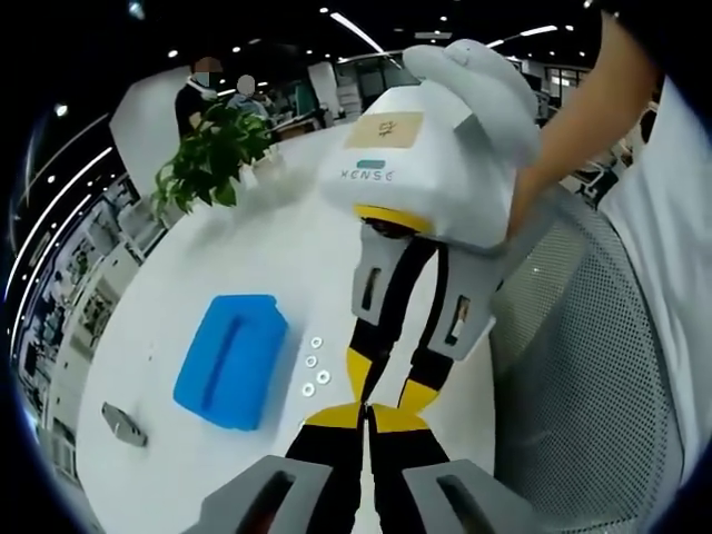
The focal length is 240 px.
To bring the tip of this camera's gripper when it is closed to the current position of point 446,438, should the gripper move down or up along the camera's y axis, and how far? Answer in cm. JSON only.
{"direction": "down", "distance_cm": 8.5}

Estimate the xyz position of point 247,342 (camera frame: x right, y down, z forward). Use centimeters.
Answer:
(-17.2, 7.6, 29.5)

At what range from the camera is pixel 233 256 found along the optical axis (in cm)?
45.1

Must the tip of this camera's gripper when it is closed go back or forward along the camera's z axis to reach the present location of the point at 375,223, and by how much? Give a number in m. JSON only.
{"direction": "back", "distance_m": 0.041}

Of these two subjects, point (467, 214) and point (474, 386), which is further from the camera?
point (474, 386)

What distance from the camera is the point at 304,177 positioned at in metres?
0.667

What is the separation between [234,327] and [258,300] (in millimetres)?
88

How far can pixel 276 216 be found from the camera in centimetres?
52.4

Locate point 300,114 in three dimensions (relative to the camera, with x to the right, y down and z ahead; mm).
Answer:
(-495, -1270, 1307)

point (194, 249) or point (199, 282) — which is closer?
point (199, 282)

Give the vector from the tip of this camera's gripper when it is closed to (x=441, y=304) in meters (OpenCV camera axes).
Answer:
(0.034, -0.050, 0.003)

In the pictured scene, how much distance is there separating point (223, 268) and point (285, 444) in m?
0.383

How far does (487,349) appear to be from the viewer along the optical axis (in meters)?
0.231

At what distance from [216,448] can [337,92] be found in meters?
6.662

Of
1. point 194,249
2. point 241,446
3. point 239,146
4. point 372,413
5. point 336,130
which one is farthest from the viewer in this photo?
point 336,130

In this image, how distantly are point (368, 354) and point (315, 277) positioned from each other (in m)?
0.232

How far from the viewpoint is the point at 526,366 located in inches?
7.75

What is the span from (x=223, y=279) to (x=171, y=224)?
2.776 meters

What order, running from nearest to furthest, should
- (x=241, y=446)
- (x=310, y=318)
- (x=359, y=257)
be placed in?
(x=241, y=446) < (x=310, y=318) < (x=359, y=257)

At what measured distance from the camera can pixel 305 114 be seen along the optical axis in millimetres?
1306

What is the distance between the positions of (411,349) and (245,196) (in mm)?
762

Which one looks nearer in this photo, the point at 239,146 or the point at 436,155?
the point at 436,155

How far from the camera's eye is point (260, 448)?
198 mm

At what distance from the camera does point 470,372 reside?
0.221m

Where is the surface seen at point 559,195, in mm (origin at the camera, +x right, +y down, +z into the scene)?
(206, -101, 177)

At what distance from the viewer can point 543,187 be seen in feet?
0.431

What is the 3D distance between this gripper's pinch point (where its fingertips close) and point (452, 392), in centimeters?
13.4
